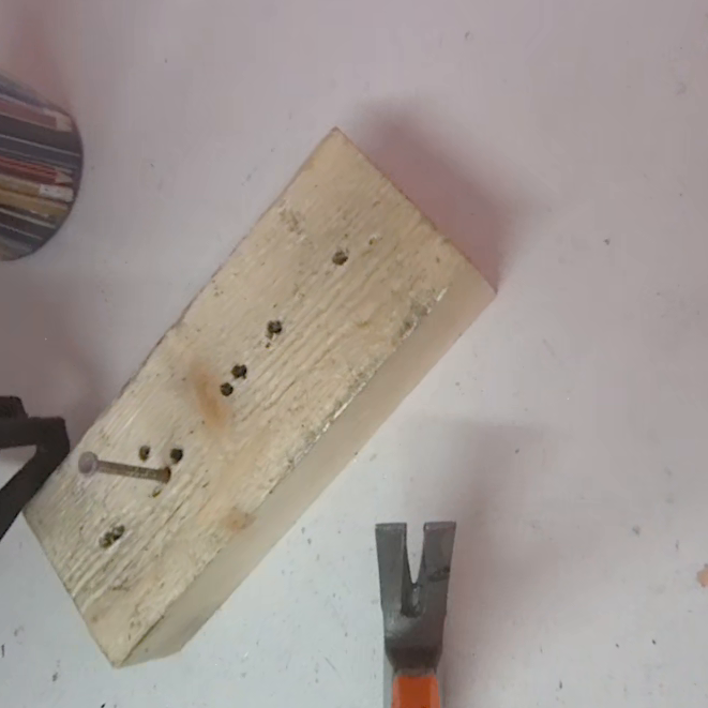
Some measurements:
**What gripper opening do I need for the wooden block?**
about 3.5 inches

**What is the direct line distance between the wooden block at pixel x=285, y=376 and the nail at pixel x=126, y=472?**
about 3.1 inches

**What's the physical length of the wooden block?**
about 7.9 inches

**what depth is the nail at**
about 11.5 inches

